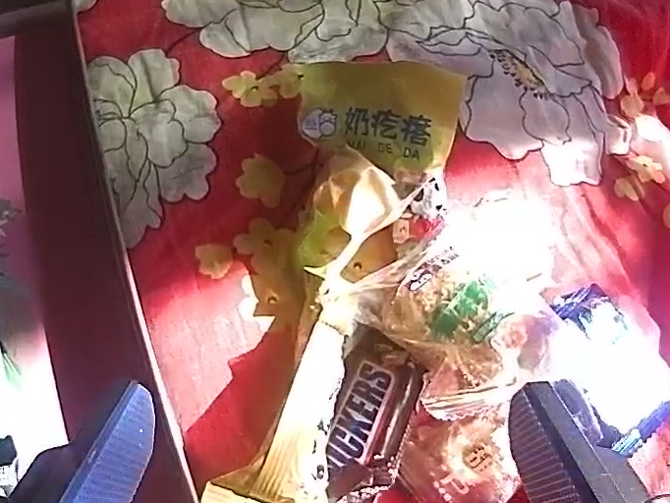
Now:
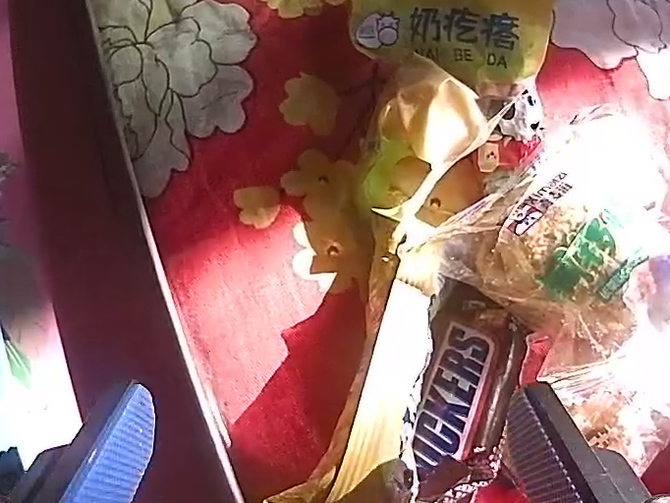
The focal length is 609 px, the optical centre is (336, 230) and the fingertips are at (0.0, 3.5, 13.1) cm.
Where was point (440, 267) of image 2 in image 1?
[354, 314]
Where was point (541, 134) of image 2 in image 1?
[444, 214]
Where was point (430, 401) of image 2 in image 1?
[342, 418]
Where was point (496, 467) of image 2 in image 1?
[395, 474]
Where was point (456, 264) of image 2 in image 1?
[366, 312]
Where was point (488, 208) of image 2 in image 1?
[395, 271]
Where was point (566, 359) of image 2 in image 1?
[447, 387]
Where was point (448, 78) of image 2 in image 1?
[370, 166]
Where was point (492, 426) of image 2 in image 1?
[391, 440]
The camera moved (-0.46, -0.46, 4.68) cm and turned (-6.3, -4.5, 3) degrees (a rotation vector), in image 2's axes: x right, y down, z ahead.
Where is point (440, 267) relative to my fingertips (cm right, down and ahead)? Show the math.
Match in image 1: (354, 314)
Lens distortion: small
Without the rotation = (354, 314) rotated by (6.3, 4.5, -3) degrees = (404, 244)
Shift in x = 404 - 440 = -36 px
Pixels from centre = 404 - 336 = 68 px
Depth = (focal length * move right - pixels from centre * move ahead) / shift = (609 * (-0.46) - 68 * 4.68) / (-36) = (-280.14 - 318.24) / (-36) = -598.38 / (-36) = 16.6 cm
Right of the camera = (x - centre x) * depth / focal length = (440 - 336) * 16.6 / 609 = 2.8 cm
Down from the camera = (y - centre y) * depth / focal length = (267 - 230) * 16.6 / 609 = 1.0 cm
From the fingertips = (right, down, depth) - fingertips = (2.8, 1.0, 16.6) - (0.0, 3.5, 13.1) = (2.8, -2.5, 3.5) cm
Between the fingers? no
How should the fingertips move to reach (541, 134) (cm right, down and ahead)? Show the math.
Match in image 1: (444, 214)
Lens distortion: too large to triangulate
Depth ~ 17.3 cm
Right of the camera ~ 6.1 cm
Down from the camera ~ -2.9 cm
From the fingertips = (right, down, depth) - fingertips = (6.1, -2.9, 17.3) - (0.0, 3.5, 13.1) = (6.1, -6.4, 4.2) cm
Between the fingers? no
